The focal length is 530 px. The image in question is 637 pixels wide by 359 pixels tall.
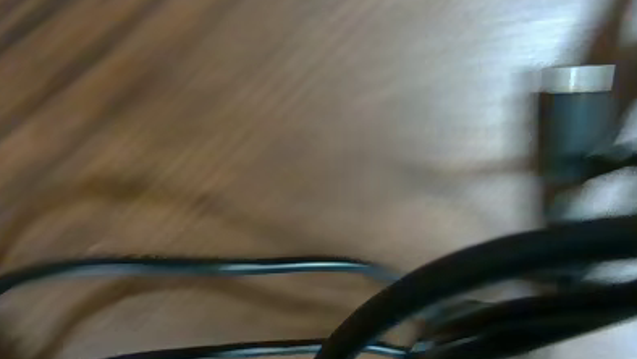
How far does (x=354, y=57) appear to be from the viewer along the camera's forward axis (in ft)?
0.394

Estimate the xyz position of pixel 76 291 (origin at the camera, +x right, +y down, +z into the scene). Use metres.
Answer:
(-0.051, 0.024, 0.111)

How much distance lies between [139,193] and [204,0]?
0.042 meters

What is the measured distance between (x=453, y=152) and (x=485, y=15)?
0.034 metres

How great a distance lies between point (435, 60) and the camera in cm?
12.6

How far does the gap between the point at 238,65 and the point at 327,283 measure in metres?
0.055

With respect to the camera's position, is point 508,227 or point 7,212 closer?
point 7,212

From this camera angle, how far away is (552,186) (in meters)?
0.143

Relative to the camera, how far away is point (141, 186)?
4.37 inches

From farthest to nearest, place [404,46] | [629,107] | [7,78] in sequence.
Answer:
1. [629,107]
2. [404,46]
3. [7,78]

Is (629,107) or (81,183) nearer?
(81,183)

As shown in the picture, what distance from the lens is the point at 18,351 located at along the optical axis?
109 millimetres

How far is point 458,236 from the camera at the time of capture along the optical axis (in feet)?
0.450

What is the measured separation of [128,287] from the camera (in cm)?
11.4

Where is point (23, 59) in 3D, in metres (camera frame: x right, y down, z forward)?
(-0.056, -0.023, 0.100)

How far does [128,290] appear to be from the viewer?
0.114 m

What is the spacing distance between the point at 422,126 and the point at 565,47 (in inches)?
1.76

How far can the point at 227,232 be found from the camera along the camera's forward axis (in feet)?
0.388

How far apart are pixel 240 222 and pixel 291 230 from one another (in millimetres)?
12

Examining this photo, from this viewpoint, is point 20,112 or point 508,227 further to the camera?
point 508,227

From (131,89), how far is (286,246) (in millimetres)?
48

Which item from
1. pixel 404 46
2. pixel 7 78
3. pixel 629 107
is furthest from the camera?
pixel 629 107

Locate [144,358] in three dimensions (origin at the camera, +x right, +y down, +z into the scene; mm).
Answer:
(-40, 41, 117)
